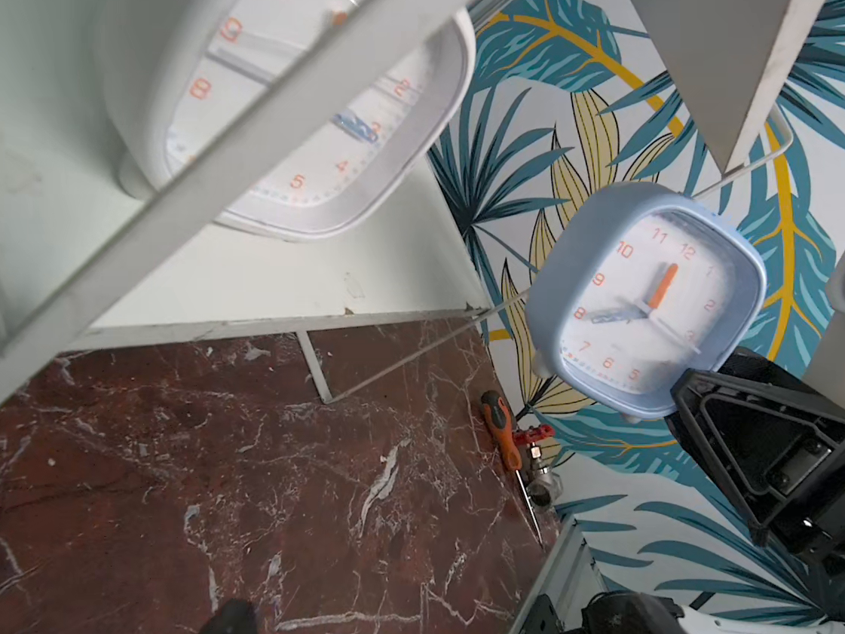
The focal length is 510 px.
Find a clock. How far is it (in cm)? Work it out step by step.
Pixel: (647, 292)
Opposite edges: (556, 244), (728, 355)
Size in the image = √((728 − 556)² + (355 − 244)²) = 205 px
Physical size ≈ 9.4 cm
Depth = focal length × physical size ÷ size in the image = 510 × 9.4 ÷ 205 = 23.4 cm
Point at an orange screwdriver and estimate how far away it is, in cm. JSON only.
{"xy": [496, 412], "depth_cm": 65.9}
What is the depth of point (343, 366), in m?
0.466
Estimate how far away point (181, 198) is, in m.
0.080
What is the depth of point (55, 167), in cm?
12.4
